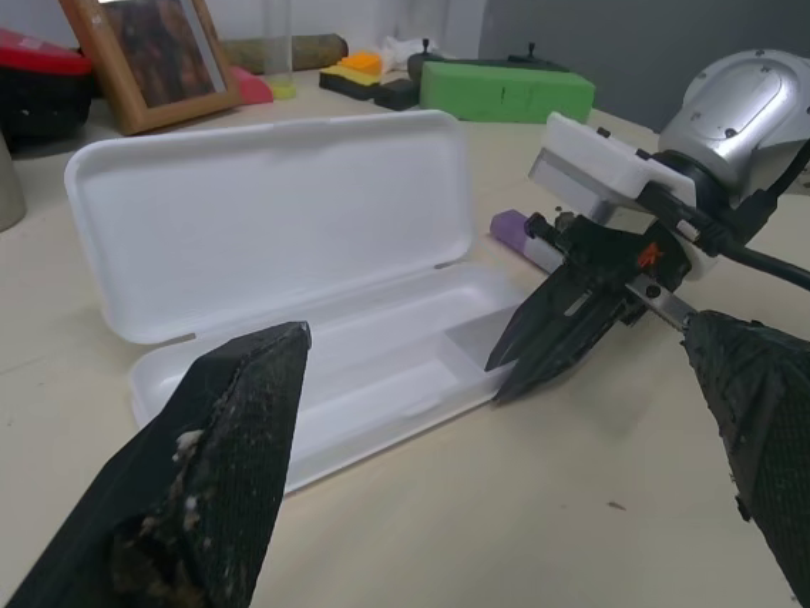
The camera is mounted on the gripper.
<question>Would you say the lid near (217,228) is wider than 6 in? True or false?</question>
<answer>False.</answer>
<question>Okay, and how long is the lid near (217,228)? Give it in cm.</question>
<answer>21.1 cm.</answer>
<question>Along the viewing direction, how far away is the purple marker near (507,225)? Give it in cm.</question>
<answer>39.8 cm.</answer>
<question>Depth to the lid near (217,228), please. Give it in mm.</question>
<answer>264 mm.</answer>
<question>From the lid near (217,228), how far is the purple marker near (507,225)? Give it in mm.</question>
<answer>201 mm.</answer>
